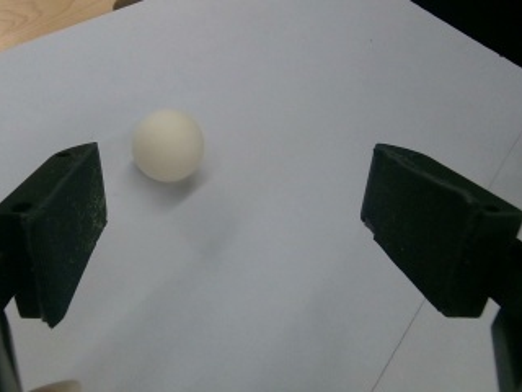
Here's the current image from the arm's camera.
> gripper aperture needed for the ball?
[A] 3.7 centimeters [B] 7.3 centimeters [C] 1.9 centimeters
[A]
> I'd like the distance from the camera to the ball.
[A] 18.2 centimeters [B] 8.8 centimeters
[A]
